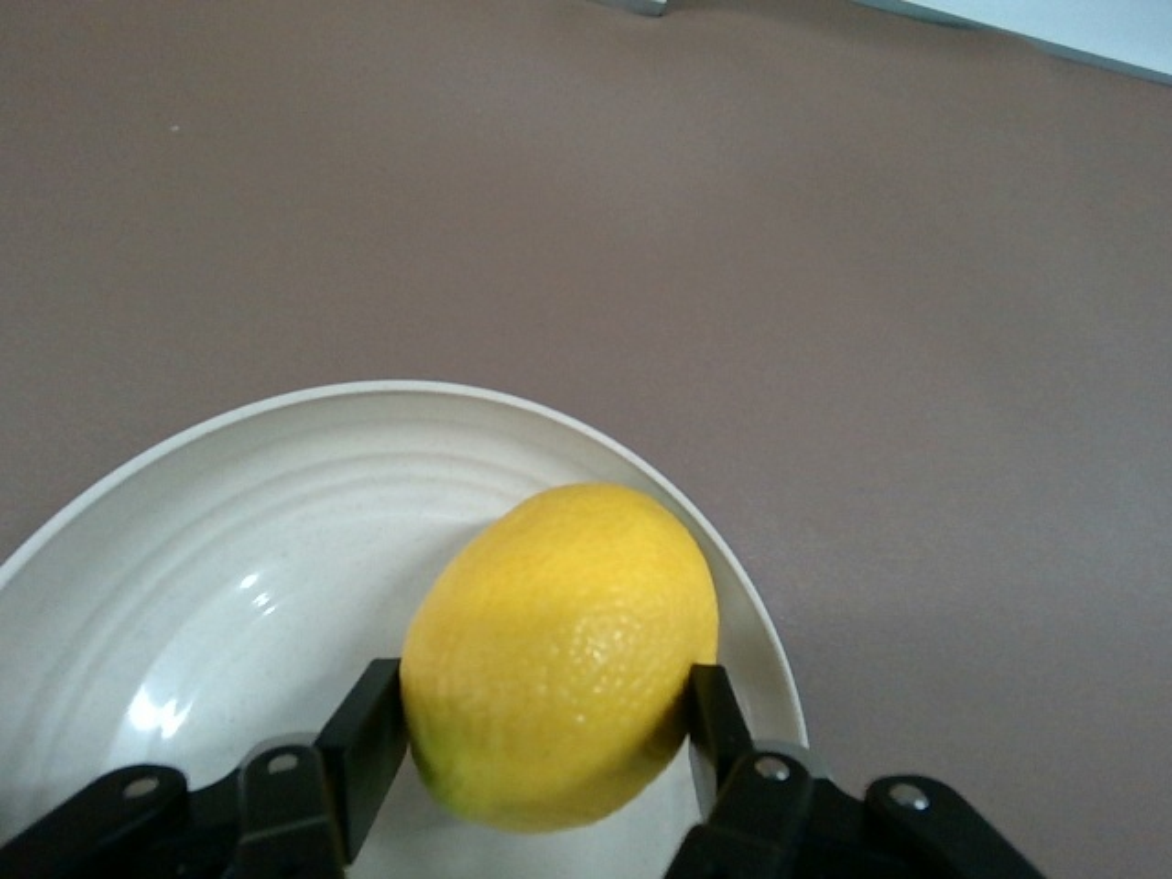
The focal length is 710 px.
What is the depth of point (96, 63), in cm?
20.3
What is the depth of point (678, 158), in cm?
26.5
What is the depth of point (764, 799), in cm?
10.5
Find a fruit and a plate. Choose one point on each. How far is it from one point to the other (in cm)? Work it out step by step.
Fruit: at (559, 654), depth ≈ 13.1 cm
Plate: at (220, 548), depth ≈ 16.5 cm
Difference across the image ≈ 8.2 cm
Depth difference = 16.5 - 13.1 = 3.4 cm
Straight-line distance = √(difference across the image² + depth difference²) = √(8.2² + 3.4²) = 8.9 cm
